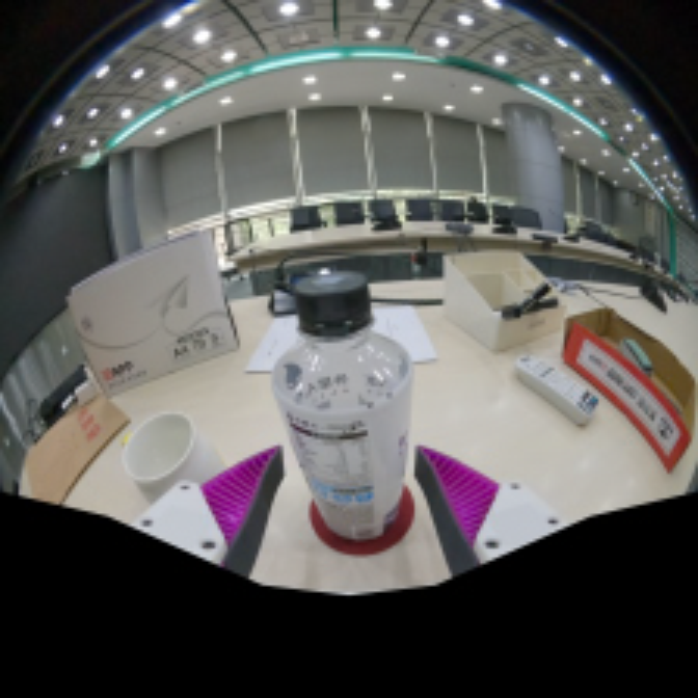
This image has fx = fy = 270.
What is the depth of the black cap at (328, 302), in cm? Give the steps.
True size ≈ 2.7 cm
Edges: (297, 302), (369, 302)
Size in pixels = 369 - 297 = 72 px
Distance = focal length × true size / size in pixels = 270 × 2.7 / 72 = 10.1 cm
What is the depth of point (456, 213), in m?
4.63
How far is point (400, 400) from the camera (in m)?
0.11
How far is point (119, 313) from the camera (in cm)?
33.2
